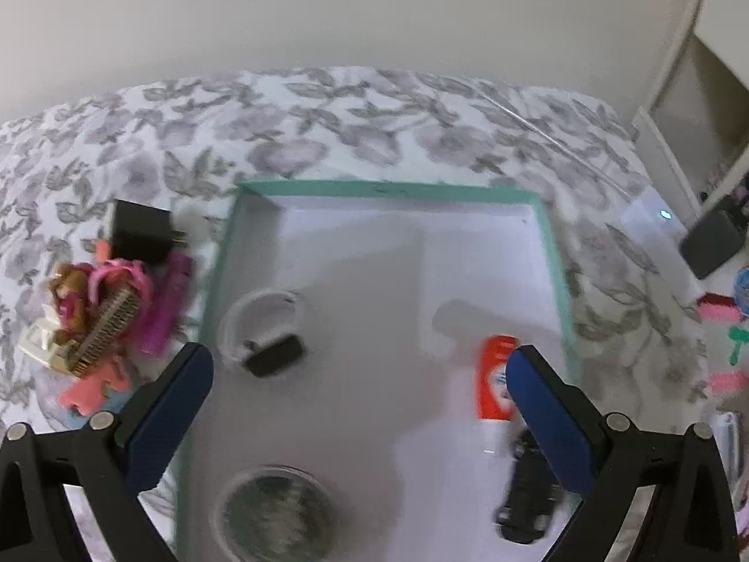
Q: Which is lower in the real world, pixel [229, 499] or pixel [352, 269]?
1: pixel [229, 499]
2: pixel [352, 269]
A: 2
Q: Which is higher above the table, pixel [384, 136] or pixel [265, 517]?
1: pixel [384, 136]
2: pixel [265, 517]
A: 2
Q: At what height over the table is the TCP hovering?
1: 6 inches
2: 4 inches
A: 2
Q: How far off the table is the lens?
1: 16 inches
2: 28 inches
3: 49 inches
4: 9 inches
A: 4
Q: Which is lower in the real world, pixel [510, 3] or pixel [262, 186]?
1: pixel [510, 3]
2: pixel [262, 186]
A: 2
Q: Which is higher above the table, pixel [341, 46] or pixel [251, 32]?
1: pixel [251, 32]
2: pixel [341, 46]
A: 1
